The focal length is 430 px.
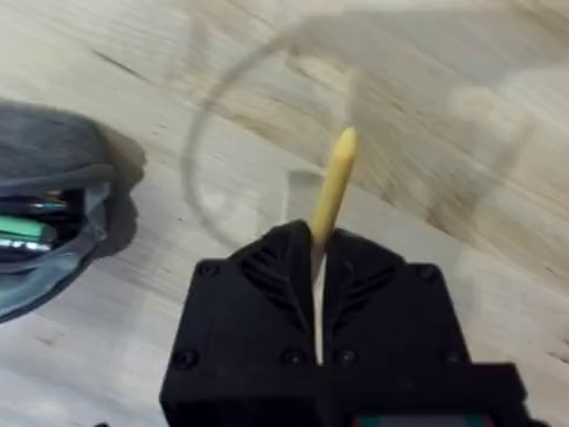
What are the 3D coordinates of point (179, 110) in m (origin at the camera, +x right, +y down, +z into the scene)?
(-0.065, -0.064, 0.274)

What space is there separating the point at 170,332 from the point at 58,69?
19.1cm

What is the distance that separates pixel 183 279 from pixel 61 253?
0.080 metres

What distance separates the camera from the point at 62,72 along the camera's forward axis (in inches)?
10.69

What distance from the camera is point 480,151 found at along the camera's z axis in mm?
268

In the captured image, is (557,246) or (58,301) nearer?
(557,246)

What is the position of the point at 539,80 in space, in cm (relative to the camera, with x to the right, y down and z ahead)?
(15.5, -8.1, 25.2)

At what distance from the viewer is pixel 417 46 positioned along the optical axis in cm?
25.2

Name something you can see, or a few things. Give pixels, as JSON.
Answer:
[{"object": "yellow pen", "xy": [330, 189]}]

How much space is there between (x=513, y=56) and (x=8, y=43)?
301 mm

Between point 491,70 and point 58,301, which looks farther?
point 58,301

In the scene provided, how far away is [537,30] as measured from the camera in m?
0.244

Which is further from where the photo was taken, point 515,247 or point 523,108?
point 515,247

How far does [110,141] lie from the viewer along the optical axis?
283mm

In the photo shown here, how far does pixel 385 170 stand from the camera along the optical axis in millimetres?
276

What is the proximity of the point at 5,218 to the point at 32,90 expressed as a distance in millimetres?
80

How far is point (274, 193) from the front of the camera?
28.6 centimetres

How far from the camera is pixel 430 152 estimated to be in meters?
0.271
